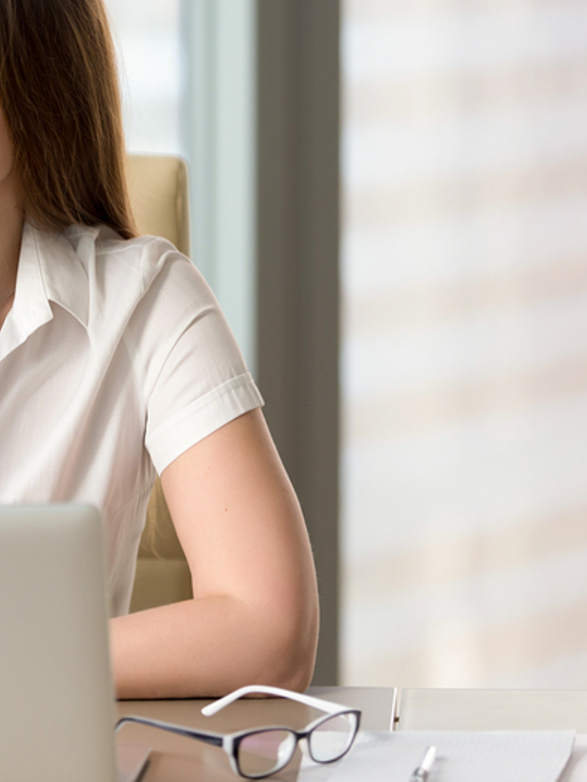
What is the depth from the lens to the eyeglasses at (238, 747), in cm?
335.8
